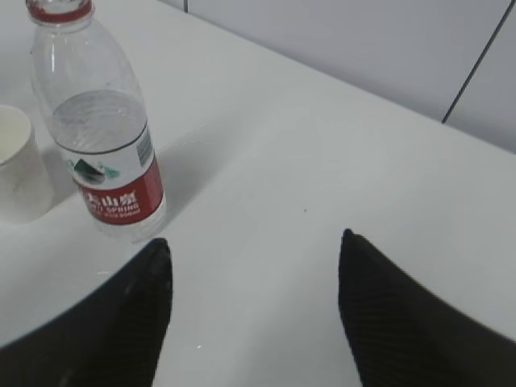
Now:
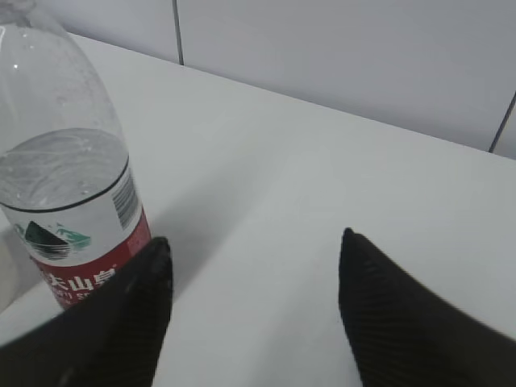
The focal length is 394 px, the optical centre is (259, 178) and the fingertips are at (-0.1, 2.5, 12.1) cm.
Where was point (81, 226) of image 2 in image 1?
[114, 165]
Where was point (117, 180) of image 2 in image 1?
[140, 135]
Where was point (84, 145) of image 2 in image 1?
[120, 112]
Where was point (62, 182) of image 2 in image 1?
[102, 134]
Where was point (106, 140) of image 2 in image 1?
[134, 108]
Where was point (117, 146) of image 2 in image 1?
[140, 111]
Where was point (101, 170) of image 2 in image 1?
[130, 128]
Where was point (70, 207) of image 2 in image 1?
[108, 152]
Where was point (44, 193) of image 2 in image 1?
[90, 141]
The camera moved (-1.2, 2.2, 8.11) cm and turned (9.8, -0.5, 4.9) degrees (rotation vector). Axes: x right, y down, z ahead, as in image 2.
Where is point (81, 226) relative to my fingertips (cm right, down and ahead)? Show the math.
In image 1: (114, 165)
Lens distortion: small
Corrected for the turn = (114, 165) rotated by (-9.8, 0.5, -4.9) degrees = (119, 245)
Shift in x = 119 - 81 = 38 px
Pixels from centre = 119 - 259 = -140 px
Depth = (focal length * move right - pixels from centre * move ahead) / shift = (394 * (-1.2) - (-140) * 8.11) / 38 = (-472.8 - (-1135.4)) / 38 = 662.6 / 38 = 17.4 cm
Right of the camera = (x - centre x) * depth / focal length = (81 - 259) * 17.4 / 394 = -7.9 cm
Down from the camera = (y - centre y) * depth / focal length = (226 - 178) * 17.4 / 394 = 2.1 cm
Offset = (right, down, depth) - fingertips = (-7.9, 2.1, 17.4) - (-0.1, 2.5, 12.1) = (-7.8, -0.4, 5.3) cm
Would the fingertips close on that exact spot? no
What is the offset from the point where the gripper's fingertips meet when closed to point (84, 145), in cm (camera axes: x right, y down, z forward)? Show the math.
In image 1: (120, 112)
Lens distortion: small
Corrected for the turn = (120, 112) rotated by (-9.8, 0.5, -4.9) degrees = (123, 192)
Shift in y = 192 - 145 = 47 px
Pixels from centre = 192 - 178 = 14 px
Depth = (focal length * move down - pixels from centre * move ahead) / shift = (394 * 2.2 - 14 * 8.11) / 47 = (866.8 - 113.54) / 47 = 753.26 / 47 = 16.0 cm
Right of the camera = (x - centre x) * depth / focal length = (84 - 259) * 16.0 / 394 = -7.1 cm
Down from the camera = (y - centre y) * depth / focal length = (145 - 178) * 16.0 / 394 = -1.3 cm
Offset = (right, down, depth) - fingertips = (-7.1, -1.3, 16.0) - (-0.1, 2.5, 12.1) = (-7.0, -3.8, 3.9) cm
Would the fingertips close on that exact spot? no
